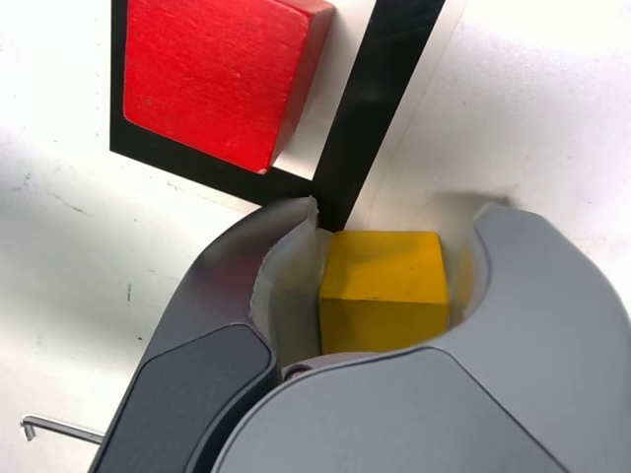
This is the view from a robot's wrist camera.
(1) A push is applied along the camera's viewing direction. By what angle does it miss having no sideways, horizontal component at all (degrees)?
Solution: 34
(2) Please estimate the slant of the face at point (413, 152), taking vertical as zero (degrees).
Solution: 90
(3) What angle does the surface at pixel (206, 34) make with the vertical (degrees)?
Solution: 88
